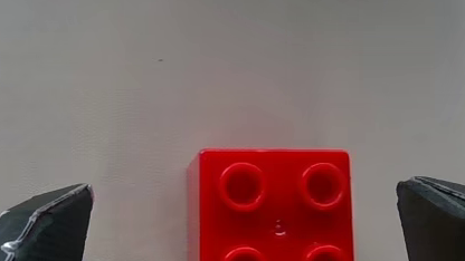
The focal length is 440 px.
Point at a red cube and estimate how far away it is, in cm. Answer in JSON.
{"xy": [273, 226], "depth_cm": 9.9}
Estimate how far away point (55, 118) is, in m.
0.124
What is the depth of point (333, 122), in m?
0.139
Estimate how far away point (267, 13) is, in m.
0.142
